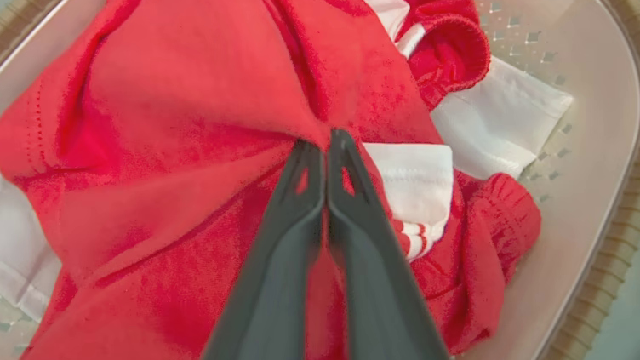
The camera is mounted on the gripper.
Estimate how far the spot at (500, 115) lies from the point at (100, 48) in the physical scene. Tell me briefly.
Roughly 8.2 inches in a straight line.
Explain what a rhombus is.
A rhombus is a four-sided flat shape whose sides are all the same length.
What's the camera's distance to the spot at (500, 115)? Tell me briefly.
That's 9.4 inches.
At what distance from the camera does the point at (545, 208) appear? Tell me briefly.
8.1 inches or so.
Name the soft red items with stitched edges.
Pieces of clothing
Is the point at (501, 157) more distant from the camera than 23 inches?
No
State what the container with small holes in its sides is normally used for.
It is normally used for holding or carrying laundry.
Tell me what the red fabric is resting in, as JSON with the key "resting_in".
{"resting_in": "laundry basket"}
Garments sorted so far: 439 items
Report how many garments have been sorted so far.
439 items
